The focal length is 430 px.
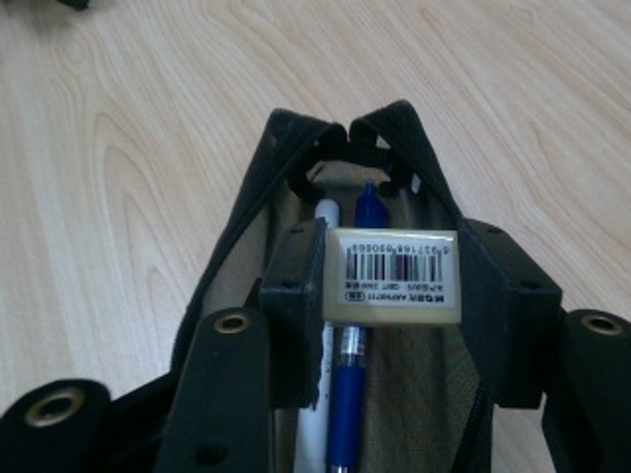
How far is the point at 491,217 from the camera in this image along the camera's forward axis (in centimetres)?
21.8

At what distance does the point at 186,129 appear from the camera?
264 millimetres

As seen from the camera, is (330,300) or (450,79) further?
(450,79)

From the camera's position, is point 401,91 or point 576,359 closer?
point 576,359

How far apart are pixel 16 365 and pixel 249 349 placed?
0.647 ft

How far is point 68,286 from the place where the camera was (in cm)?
22.5

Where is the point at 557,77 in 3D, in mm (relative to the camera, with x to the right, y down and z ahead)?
(151, -99, 255)

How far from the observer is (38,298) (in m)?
0.224

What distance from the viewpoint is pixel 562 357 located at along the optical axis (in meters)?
0.064

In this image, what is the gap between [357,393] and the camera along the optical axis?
18.1 cm

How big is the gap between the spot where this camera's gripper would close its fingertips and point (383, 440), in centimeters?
10.4

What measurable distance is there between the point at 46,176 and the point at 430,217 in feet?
0.719

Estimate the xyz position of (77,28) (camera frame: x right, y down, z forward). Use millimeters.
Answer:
(-167, -147, 314)

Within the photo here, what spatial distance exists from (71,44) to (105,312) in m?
0.203

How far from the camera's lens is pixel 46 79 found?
294mm

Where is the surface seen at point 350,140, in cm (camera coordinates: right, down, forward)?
(1.7, -4.5, 20.1)

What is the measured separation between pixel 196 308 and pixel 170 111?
18.4cm

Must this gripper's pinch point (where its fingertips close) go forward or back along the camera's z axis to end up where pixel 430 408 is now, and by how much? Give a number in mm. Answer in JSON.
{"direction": "forward", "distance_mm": 69}

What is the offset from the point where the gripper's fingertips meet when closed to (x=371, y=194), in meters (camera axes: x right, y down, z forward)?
(0.013, -0.029, 0.115)

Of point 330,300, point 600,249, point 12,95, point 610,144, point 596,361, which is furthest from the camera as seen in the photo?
point 12,95

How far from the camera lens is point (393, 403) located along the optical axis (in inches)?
7.22

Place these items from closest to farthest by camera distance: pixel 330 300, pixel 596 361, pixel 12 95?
pixel 596 361 → pixel 330 300 → pixel 12 95

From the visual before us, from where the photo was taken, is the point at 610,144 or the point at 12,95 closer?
the point at 610,144

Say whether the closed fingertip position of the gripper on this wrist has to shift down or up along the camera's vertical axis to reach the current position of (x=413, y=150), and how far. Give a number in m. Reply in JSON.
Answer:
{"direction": "up", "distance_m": 0.038}

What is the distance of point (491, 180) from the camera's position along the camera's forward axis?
0.228 metres

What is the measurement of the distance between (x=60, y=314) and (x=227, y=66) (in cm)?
17.7

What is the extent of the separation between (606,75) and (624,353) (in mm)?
263
